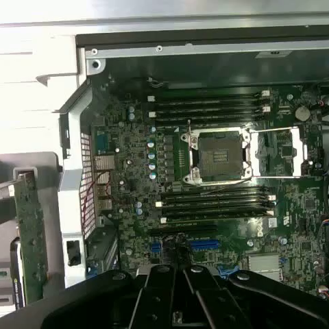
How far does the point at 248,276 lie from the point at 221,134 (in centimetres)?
27.4

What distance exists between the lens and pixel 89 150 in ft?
1.031

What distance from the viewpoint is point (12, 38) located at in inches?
14.41

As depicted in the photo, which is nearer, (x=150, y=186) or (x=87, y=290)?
(x=87, y=290)

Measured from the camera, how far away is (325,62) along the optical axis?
274 mm

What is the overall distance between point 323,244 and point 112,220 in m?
0.291

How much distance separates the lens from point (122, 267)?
362mm

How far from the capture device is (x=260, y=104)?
35.4 centimetres

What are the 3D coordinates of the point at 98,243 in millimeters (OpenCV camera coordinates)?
(-73, 87, 296)

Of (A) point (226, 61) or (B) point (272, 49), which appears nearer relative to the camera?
(B) point (272, 49)

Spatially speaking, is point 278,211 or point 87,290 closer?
point 87,290

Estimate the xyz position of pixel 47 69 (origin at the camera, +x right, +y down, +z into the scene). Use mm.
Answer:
(-89, -73, 205)

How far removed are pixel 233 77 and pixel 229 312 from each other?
11.60 inches

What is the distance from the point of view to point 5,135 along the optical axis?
0.370 m

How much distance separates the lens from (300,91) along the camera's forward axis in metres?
0.364

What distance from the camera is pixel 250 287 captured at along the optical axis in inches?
3.72

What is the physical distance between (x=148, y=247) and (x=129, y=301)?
0.893ft
